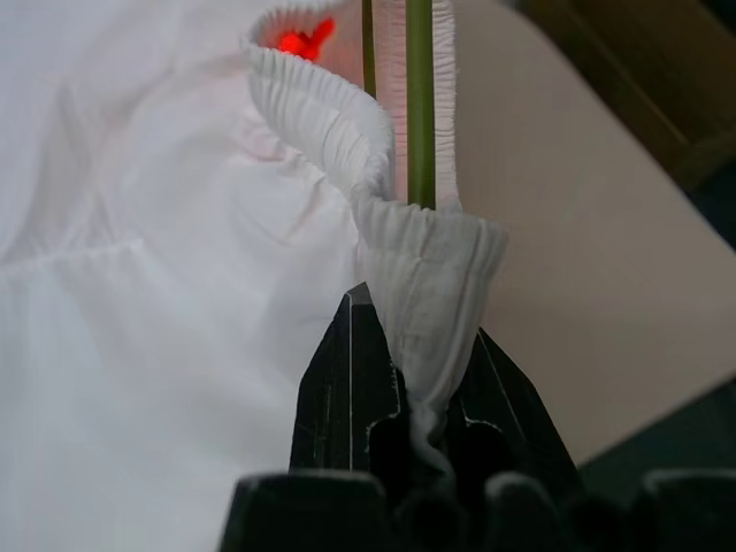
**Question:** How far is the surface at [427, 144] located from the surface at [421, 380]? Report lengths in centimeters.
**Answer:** 4

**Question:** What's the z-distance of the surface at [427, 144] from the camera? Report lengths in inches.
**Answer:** 3

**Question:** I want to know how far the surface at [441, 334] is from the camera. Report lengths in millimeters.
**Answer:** 61

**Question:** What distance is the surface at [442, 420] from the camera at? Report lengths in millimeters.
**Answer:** 62

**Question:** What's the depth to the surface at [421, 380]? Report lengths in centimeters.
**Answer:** 6

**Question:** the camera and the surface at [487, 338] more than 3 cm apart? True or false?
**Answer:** True

